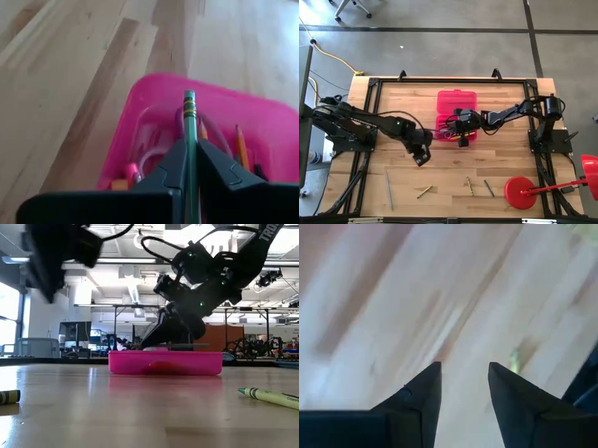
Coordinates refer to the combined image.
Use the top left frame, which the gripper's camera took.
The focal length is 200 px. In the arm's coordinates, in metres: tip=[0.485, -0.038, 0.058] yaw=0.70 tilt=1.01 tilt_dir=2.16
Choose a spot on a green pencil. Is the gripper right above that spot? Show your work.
Green pencil: at (189, 109)
Spot straight below the gripper: (171, 179)
Error right in the picture: about -0.001 m
Error up in the picture: about 0.019 m
Picture right, in the arm's axes = (cos(yaw), sin(yaw)) = (cos(0.70), sin(0.70)) = (0.765, 0.644)
Picture up, in the arm's axes = (-sin(yaw), cos(yaw)) = (-0.644, 0.765)
Move = error right * picture right + error up * picture up = -0.001 * (0.765, 0.644) + 0.019 * (-0.644, 0.765) = (-0.013, 0.014) m
Goal = tip + move = (0.485, -0.038) + (-0.013, 0.014) = (0.472, -0.024) m
Distance to move = sqrt((-0.013)^2 + 0.014^2) = 0.019 m
Lined up (within 0.02 m)? 0.019 < 0.02, so yes
